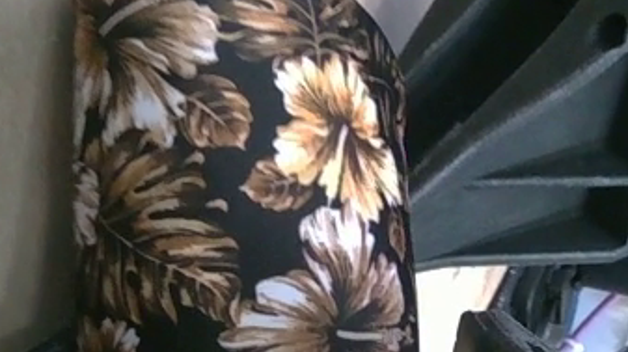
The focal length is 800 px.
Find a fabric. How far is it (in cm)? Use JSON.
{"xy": [241, 192], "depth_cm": 11.3}
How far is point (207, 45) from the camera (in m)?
0.115
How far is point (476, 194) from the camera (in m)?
0.190
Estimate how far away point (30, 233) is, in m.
0.132
